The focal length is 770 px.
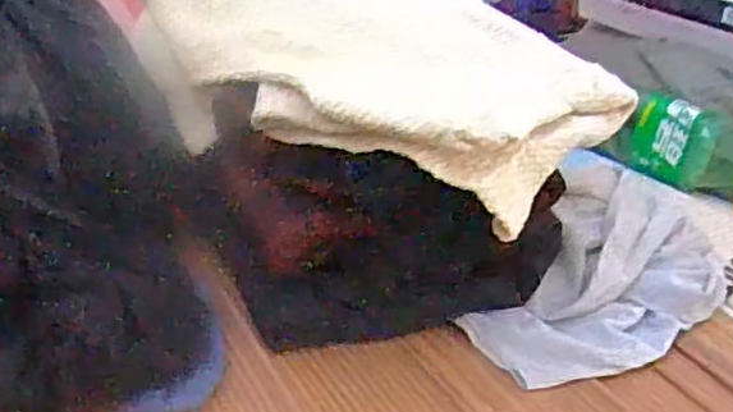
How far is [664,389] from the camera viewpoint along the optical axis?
73.3 cm

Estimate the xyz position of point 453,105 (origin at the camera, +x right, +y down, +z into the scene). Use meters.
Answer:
(0.071, -0.083, 0.656)

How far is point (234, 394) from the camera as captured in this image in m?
0.65

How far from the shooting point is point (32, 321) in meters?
0.61

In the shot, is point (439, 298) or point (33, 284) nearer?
point (33, 284)

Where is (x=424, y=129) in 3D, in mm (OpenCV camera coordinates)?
(43, -59, 607)

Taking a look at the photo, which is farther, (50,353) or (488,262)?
(488,262)

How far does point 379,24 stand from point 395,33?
0.02 metres

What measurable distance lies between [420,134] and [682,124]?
51.6 centimetres

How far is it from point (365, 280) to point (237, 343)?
0.14 m

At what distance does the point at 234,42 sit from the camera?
2.397ft

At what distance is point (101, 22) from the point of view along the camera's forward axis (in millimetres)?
750

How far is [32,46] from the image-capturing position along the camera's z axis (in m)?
0.70

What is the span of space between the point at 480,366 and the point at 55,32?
51.0cm

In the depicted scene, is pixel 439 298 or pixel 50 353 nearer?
pixel 50 353

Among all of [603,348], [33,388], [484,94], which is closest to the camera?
[33,388]

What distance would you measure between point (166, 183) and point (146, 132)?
0.185ft

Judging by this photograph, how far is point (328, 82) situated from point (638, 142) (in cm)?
50.7

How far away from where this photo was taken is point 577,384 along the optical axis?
0.72 m

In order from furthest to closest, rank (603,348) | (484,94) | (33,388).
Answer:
(603,348), (484,94), (33,388)

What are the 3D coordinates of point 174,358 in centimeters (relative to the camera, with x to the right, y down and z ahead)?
(-16.5, 13.1, 64.3)

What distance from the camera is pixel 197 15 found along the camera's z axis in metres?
0.74

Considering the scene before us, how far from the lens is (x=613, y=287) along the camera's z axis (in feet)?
2.64
